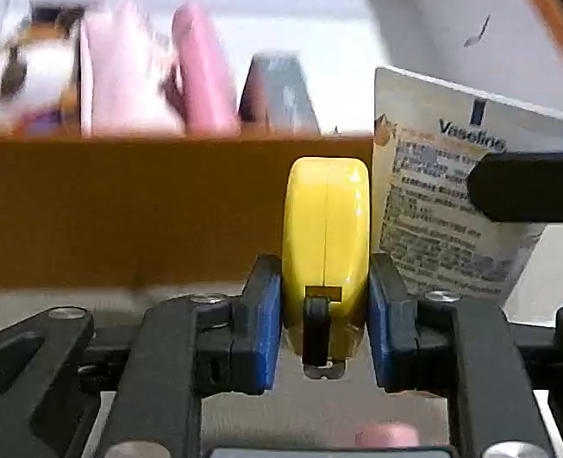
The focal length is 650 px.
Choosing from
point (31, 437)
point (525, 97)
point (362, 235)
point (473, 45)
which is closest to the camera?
point (31, 437)

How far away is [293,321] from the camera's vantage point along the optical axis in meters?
0.144

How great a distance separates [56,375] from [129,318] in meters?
0.211

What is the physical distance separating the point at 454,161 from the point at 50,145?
0.396 feet

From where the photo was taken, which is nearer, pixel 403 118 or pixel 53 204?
pixel 403 118

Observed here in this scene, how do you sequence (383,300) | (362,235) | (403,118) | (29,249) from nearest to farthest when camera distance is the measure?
(383,300) < (362,235) < (403,118) < (29,249)

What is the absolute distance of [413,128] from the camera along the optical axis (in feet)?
0.559

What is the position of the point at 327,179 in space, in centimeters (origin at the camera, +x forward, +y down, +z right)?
(15.4, -1.2, 1.1)

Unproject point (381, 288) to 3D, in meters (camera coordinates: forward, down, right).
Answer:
(0.124, 0.012, 0.019)

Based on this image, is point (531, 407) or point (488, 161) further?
point (488, 161)

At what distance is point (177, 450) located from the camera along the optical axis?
0.220 feet

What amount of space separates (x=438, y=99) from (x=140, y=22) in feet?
0.526

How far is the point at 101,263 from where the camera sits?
265 millimetres

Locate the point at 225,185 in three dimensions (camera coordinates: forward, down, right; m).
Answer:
(0.227, -0.015, -0.020)

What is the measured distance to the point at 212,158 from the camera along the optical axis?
0.211 m

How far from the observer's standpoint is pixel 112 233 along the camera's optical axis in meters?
0.243

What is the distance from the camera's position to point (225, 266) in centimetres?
28.7

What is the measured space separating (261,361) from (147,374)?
2.7cm

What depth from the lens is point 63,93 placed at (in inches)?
10.08

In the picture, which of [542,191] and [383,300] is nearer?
[383,300]

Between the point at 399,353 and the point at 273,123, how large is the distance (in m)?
0.197

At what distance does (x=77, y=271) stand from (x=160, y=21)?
18.2cm

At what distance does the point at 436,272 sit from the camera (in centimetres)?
19.1
